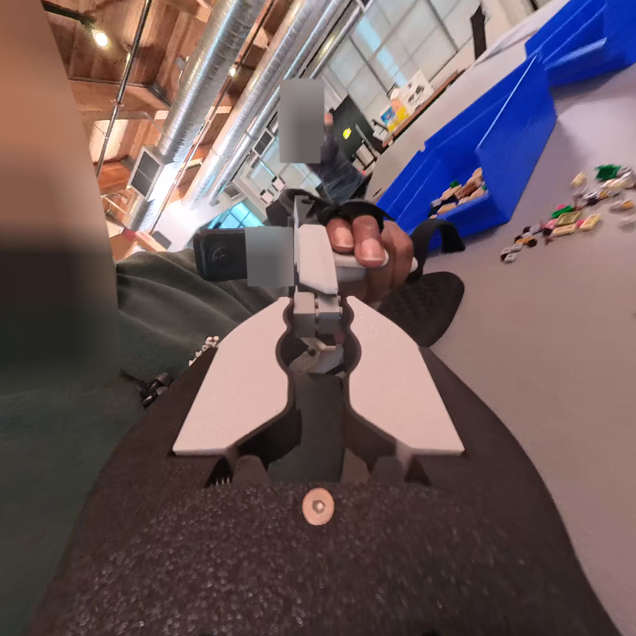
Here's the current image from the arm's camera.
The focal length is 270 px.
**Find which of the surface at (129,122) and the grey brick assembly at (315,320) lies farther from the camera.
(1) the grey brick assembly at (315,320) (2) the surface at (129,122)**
(2)

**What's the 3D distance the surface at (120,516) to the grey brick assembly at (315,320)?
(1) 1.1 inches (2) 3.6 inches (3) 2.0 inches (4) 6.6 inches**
(2)

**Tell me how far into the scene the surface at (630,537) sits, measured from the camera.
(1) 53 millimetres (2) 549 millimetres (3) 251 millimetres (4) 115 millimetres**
(4)

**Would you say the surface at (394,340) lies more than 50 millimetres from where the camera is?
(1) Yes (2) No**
(1)

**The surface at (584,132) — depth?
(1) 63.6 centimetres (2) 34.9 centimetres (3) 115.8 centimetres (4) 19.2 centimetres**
(2)

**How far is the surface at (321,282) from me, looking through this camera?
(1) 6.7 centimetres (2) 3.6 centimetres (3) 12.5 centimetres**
(3)

